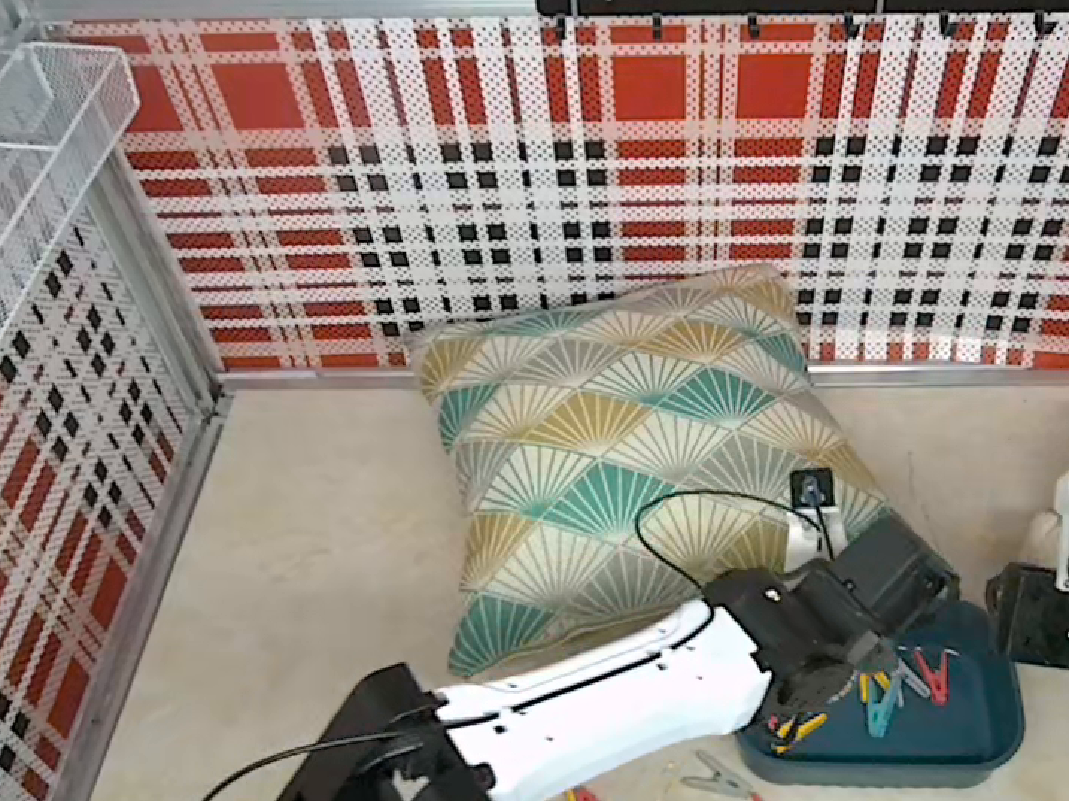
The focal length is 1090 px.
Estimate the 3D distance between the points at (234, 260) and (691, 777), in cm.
73.0
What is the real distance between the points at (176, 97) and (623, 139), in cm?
41.5
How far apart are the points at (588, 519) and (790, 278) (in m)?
0.436
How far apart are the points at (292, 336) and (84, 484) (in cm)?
29.5
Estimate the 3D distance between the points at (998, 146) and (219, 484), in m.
0.877
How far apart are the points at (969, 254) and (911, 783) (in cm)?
57.5
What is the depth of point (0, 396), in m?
0.926
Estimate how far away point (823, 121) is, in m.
1.053
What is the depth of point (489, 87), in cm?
101.6
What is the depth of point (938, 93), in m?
1.029
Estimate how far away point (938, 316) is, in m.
1.256
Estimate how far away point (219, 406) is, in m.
1.249
